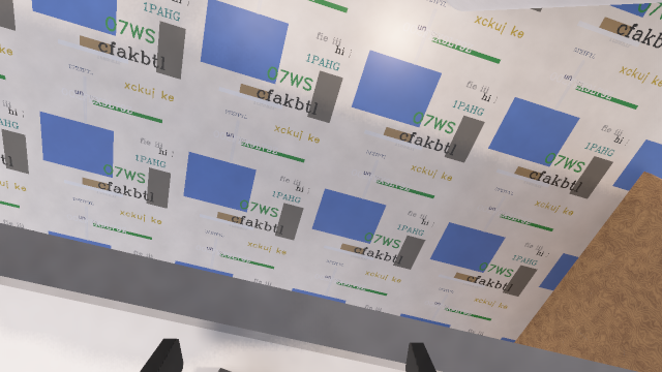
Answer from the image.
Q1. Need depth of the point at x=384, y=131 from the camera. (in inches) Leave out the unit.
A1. 30.5

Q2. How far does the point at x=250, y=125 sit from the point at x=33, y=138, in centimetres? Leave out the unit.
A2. 50.0

